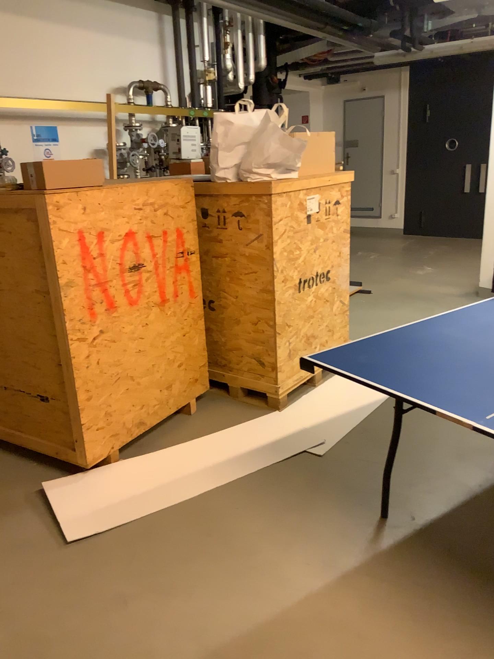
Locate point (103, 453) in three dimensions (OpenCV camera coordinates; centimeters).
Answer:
(-74, 67, 281)

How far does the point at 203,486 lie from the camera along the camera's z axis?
262cm

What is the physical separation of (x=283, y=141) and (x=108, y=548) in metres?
2.20

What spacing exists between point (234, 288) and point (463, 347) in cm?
156

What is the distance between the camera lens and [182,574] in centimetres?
208

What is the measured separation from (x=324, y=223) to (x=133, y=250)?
1334 millimetres

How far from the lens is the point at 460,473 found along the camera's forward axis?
8.55 ft

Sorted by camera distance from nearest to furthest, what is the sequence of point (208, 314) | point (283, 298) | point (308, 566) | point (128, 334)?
1. point (308, 566)
2. point (128, 334)
3. point (283, 298)
4. point (208, 314)

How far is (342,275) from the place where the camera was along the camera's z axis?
384 cm

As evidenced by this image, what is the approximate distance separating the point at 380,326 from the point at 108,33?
346 cm

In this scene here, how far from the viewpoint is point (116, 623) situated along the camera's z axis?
1876 mm

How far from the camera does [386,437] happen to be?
3027 millimetres

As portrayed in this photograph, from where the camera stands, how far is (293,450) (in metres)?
2.92

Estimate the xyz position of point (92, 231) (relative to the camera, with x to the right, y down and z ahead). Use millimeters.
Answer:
(-710, -420, 2533)

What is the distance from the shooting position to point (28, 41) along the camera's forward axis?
3.96 meters

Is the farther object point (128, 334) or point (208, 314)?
point (208, 314)

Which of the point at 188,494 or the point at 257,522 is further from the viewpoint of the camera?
the point at 188,494

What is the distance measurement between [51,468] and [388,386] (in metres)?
1.91

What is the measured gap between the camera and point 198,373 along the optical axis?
11.1 feet

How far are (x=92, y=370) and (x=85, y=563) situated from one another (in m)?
0.87

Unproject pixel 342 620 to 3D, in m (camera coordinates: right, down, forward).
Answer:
(0.32, 1.00, 1.84)

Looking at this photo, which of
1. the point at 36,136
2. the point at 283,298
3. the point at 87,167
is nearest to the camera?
the point at 87,167

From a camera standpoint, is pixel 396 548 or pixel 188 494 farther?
pixel 188 494
